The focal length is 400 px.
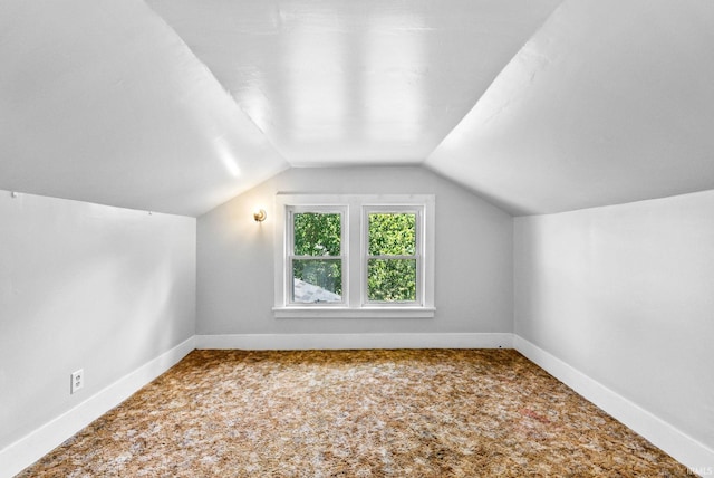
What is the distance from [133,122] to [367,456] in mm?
2247

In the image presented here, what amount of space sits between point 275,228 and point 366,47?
10.1 feet

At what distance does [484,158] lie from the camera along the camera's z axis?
3211 mm

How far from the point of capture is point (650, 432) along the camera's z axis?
2490 millimetres

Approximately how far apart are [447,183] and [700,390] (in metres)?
2.92

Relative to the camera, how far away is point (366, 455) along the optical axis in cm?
239

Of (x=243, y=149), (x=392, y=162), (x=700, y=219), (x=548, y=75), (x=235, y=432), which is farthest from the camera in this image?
(x=392, y=162)

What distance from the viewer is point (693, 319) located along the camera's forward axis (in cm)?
222

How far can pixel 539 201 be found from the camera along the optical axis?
3.55 metres

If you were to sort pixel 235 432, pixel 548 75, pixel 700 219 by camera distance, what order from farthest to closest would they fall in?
pixel 235 432 > pixel 700 219 > pixel 548 75

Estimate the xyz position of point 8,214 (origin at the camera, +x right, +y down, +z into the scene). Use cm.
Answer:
(-185, -13, 214)

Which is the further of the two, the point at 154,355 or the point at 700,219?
the point at 154,355

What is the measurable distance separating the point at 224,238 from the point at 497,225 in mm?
3082

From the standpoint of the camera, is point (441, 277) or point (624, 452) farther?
point (441, 277)

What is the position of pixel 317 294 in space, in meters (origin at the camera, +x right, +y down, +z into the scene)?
(-0.46, 0.64, 4.70)

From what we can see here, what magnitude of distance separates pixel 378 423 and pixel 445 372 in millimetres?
1214

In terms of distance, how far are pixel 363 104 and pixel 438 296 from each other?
2.74 m

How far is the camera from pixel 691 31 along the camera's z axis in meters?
1.19

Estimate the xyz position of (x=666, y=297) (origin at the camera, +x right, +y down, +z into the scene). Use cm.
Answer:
(185, 35, 241)

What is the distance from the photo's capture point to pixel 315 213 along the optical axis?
473 centimetres

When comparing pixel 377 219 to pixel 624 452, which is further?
pixel 377 219

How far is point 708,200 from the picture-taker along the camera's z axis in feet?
6.96

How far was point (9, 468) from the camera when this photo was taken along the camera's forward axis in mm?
2123
